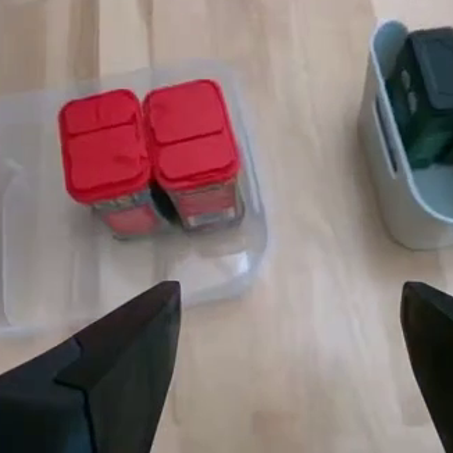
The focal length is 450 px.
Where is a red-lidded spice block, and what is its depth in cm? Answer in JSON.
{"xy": [192, 141], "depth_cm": 24.8}
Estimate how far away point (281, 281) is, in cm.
30.8
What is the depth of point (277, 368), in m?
0.290
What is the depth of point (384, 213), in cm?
31.3
